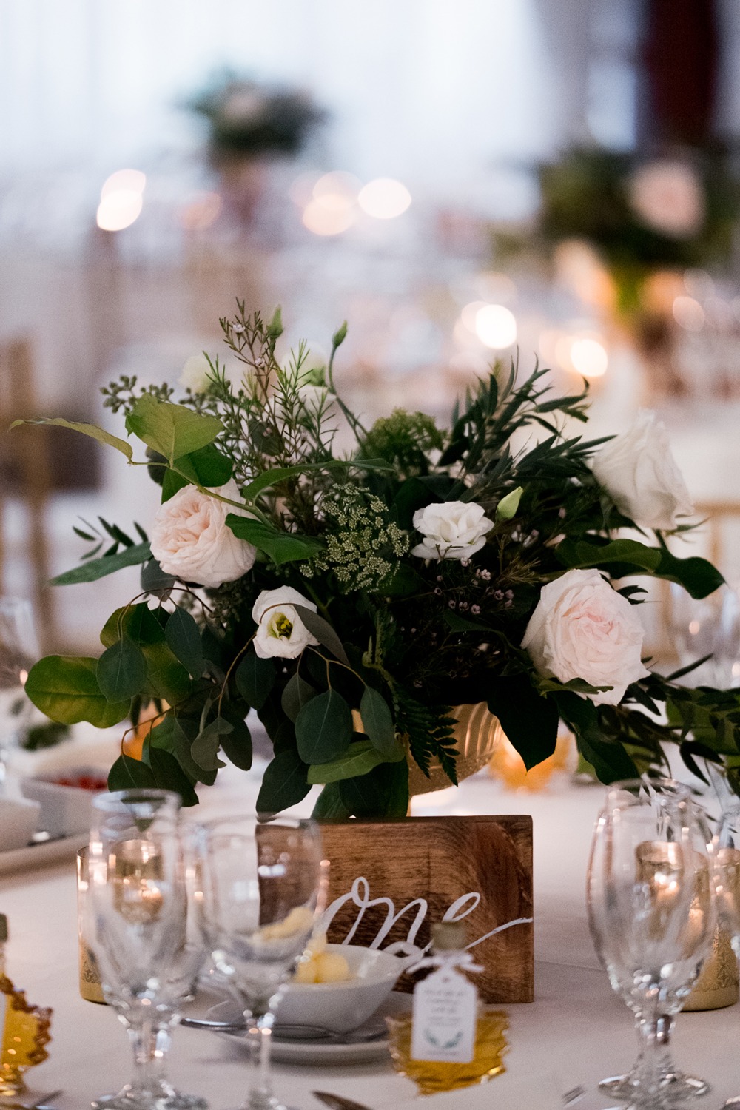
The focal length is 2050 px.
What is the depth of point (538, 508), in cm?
145.9
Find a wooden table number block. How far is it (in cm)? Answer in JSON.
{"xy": [437, 889], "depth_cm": 136.0}
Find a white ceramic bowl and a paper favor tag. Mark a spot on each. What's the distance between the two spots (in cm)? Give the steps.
White ceramic bowl: at (345, 994), depth ≈ 125.2 cm
Paper favor tag: at (444, 1018), depth ≈ 120.8 cm
Offset in the image plane ≈ 5.9 cm
Depth offset = 125.2 − 120.8 = 4.4 cm
Distance = √(offset in the image plane² + depth offset²) = √(5.9² + 4.4²) = 7.4 cm
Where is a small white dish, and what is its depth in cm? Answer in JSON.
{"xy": [314, 1045], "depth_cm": 124.3}
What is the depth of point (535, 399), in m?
1.515
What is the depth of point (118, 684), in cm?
136.3
